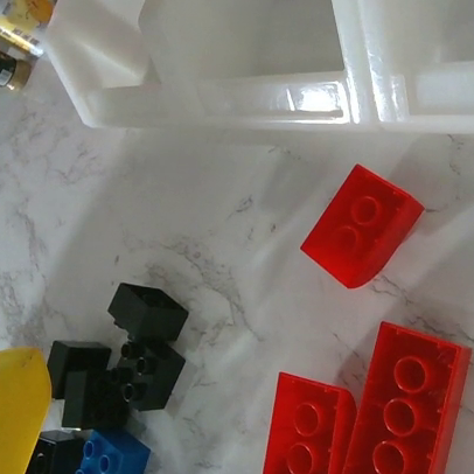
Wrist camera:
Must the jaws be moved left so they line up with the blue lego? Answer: Yes.
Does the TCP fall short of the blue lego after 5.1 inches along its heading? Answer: No.
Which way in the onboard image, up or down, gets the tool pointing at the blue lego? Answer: Down.
